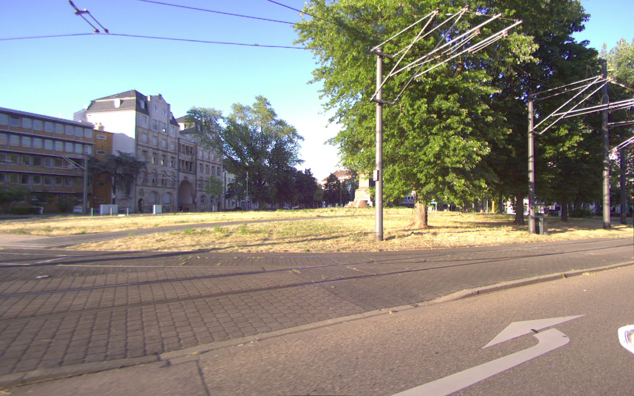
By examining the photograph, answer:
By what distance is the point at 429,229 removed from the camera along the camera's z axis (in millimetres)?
15074

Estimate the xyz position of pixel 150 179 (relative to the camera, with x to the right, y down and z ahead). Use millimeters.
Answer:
(-36952, -4345, 71098)

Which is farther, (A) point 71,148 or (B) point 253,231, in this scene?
(A) point 71,148

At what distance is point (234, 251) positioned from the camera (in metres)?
9.63

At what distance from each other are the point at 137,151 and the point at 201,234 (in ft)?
208

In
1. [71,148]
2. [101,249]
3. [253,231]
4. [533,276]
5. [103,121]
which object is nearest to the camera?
[533,276]

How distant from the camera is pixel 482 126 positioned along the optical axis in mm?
16190

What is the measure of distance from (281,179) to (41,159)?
42.7 meters

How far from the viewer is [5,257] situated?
27.1ft

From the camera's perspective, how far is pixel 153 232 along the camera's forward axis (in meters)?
13.4

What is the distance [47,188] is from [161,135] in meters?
24.5

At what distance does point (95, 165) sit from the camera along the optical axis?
187 feet

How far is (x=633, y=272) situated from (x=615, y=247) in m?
5.51

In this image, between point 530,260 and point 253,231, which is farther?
point 253,231

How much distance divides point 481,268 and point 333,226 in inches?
346

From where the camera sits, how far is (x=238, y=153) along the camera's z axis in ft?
193

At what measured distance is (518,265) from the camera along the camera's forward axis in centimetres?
782

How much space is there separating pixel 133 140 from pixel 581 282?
7442 cm

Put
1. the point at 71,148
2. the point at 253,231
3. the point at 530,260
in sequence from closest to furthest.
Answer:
the point at 530,260
the point at 253,231
the point at 71,148

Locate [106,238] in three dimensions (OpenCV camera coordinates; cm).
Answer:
(-789, 136, 1204)

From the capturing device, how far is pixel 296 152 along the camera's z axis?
214 ft

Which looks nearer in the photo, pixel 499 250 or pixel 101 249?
pixel 101 249

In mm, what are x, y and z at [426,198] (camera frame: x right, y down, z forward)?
(4698, -60, 14209)
